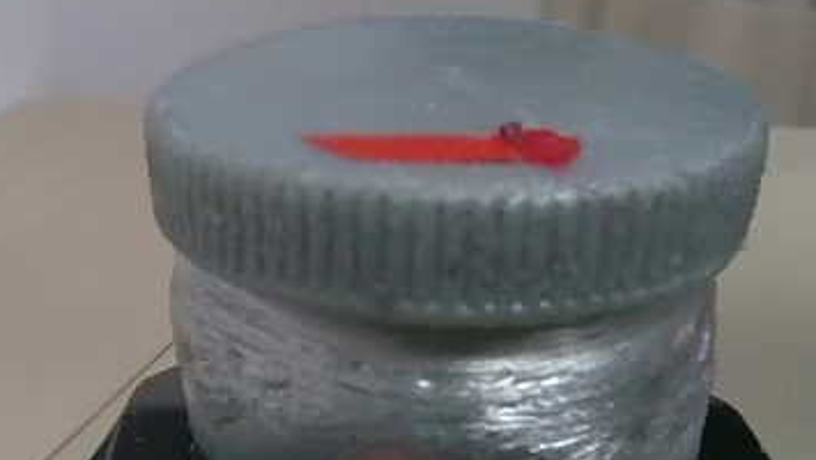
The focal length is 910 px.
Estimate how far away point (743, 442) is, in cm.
7.4
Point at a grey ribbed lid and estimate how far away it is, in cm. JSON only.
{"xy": [628, 226], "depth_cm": 5.4}
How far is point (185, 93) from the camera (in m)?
0.068
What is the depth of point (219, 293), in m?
0.062
